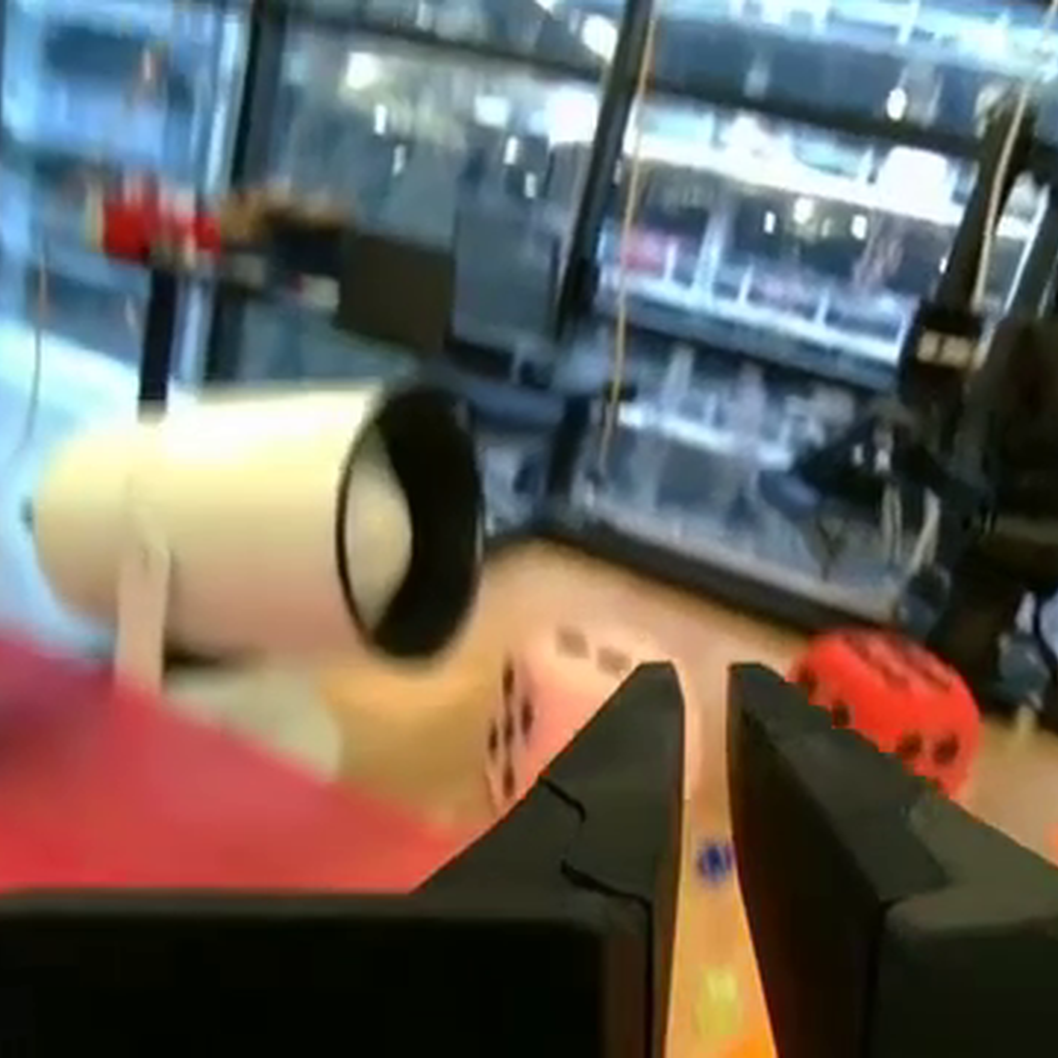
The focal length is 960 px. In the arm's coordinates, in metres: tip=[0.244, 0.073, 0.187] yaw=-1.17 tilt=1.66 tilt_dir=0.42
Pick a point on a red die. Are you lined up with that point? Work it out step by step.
Red die: at (886, 692)
Where the gripper would land if it went straight down: below the picture
Gap right in the picture ≈ 0.156 m
Gap up in the picture ≈ 0.333 m
Picture right, in the arm's axes = (cos(yaw), sin(yaw)) = (cos(-1.17), sin(-1.17)) = (0.390, -0.921)
Picture up, in the arm's axes = (-sin(yaw), cos(yaw)) = (0.921, 0.390)
Move = gap right · picture right + gap up · picture up = 0.156 · (0.390, -0.921) + 0.333 · (0.921, 0.390) = (0.368, -0.014) m
Target = tip + move = (0.244, 0.073) + (0.368, -0.014) = (0.612, 0.059) m
Length of the move = √(0.368² + (-0.014)²) = 0.368 m
Lined up (within 0.02 m)? 0.368 ≥ 0.02, so no
